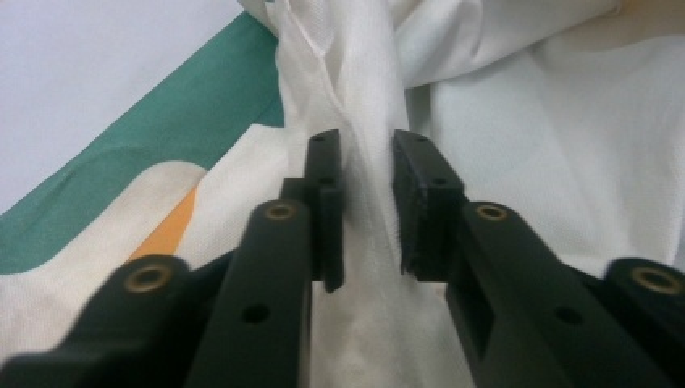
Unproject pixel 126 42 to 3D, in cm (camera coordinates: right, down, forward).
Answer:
(-14.0, -9.8, 22.5)

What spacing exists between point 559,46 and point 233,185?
0.184 metres

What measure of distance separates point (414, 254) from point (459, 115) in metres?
0.108

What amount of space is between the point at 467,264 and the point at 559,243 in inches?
3.30

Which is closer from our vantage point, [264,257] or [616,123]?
[264,257]

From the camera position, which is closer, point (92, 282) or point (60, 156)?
point (92, 282)

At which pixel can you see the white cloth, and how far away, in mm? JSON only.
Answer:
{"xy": [367, 97], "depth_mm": 110}

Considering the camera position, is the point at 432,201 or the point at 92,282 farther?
the point at 92,282

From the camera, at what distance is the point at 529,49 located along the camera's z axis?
0.186 meters

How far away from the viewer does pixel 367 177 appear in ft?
0.324

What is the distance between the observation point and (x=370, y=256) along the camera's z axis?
0.316ft

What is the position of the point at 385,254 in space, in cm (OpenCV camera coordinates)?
(1.1, 1.6, 9.4)

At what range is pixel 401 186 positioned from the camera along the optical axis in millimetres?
93

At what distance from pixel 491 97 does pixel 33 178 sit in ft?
0.799

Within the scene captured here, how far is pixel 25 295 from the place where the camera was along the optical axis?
15.6cm

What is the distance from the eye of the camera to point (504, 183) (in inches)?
5.95

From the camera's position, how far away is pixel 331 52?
12.6 cm

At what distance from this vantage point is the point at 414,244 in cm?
8.3
